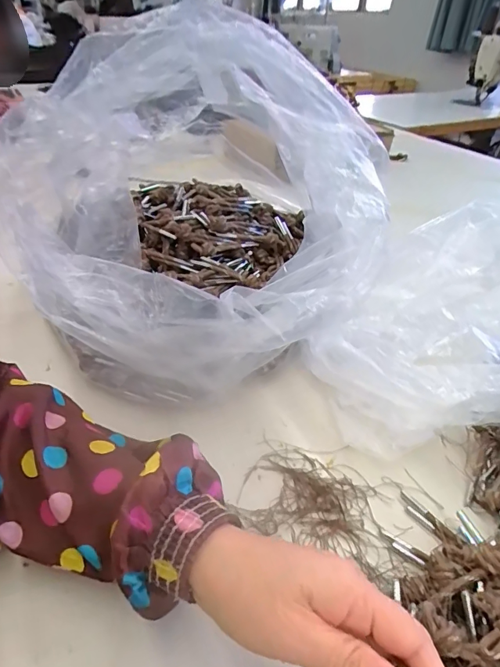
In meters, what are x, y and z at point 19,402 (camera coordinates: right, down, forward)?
(-0.162, 0.049, 0.295)

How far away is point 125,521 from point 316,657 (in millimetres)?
111

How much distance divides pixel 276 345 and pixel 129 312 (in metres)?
0.122

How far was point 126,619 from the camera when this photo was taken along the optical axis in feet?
0.904

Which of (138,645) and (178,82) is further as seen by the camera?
(178,82)

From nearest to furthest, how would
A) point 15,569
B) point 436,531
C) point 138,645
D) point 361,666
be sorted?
point 361,666 < point 138,645 < point 15,569 < point 436,531

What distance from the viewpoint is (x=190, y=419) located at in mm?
413

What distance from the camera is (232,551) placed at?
0.213 metres

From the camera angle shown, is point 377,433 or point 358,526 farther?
point 377,433

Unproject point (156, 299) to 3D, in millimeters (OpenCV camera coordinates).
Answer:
(-74, -27, 339)

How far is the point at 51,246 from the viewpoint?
407mm

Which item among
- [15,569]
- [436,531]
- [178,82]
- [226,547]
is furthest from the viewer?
[178,82]

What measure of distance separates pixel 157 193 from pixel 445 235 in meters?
0.334

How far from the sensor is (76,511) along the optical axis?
9.70 inches

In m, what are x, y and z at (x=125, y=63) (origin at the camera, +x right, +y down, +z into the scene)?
(-0.106, -0.228, 0.367)

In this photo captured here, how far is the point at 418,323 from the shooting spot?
1.638ft

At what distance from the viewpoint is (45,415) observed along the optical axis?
295 millimetres

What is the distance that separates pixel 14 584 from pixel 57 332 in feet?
0.895

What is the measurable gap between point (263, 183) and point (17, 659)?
54.8 centimetres

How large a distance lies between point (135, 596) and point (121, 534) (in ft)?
0.134

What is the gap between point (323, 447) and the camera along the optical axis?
39.4 cm

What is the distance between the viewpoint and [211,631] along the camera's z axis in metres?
0.270

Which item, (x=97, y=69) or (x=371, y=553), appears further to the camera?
(x=97, y=69)
